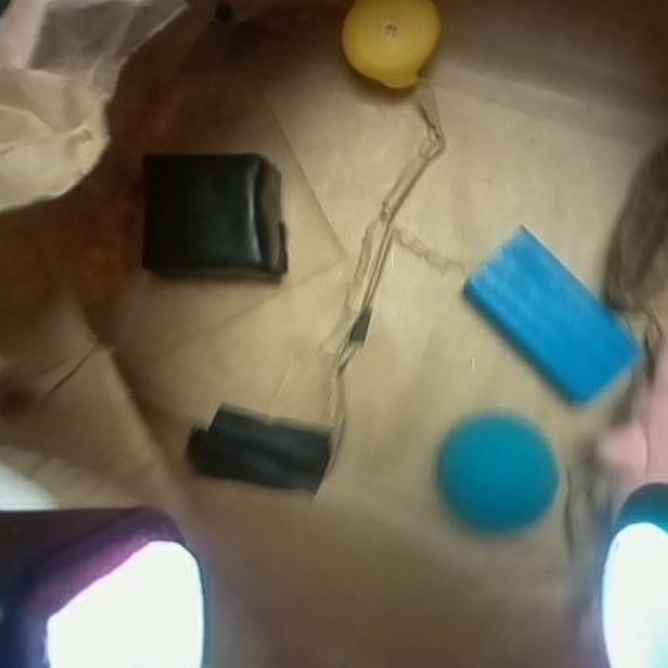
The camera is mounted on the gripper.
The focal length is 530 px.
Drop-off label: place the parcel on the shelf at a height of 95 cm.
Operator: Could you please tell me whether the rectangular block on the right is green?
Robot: No, it's blue.
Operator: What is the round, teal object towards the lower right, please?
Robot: It looks like a teal ball.
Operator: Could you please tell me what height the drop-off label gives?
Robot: 95 cm
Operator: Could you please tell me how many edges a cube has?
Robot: A cube has twelve edges.
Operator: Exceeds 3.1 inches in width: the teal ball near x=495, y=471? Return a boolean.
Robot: false
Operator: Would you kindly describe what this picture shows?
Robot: A blurry view from above shows a blue block, a teal ball, a rounded yellow object and two black objects on a brown, papery surface, with bright glare on the gripper's fingers at the bottom corners.
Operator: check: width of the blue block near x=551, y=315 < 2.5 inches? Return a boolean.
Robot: true
